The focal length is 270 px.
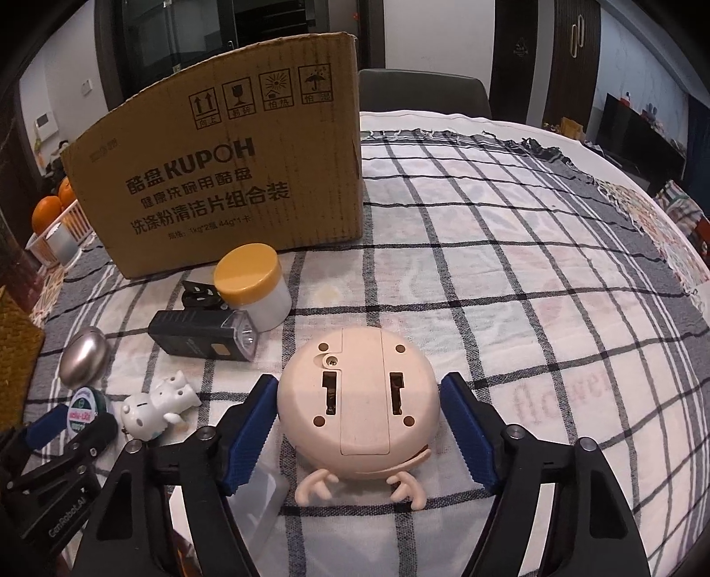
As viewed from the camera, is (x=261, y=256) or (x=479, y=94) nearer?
(x=261, y=256)

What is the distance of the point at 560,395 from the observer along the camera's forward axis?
122mm

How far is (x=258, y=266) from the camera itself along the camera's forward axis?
14.0 cm

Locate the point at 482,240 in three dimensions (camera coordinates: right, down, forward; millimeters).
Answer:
(101, -53, 204)

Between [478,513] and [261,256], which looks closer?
[478,513]

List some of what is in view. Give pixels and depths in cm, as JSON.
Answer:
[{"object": "cream round toy", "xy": [360, 395], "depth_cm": 10.1}]

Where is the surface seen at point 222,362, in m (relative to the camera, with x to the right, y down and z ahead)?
(-0.082, 0.034, 0.147)

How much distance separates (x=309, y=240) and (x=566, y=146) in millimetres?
707

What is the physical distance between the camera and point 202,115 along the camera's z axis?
0.347 feet

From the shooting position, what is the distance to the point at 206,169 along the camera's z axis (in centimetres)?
13.4

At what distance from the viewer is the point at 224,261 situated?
0.144 m

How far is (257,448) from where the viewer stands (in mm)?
82

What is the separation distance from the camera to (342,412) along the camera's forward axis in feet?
0.315

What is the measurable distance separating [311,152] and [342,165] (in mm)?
21

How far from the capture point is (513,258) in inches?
7.53

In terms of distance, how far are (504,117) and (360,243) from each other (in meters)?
3.432

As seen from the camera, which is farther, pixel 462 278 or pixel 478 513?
pixel 462 278

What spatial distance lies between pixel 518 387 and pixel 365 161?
29.4 cm
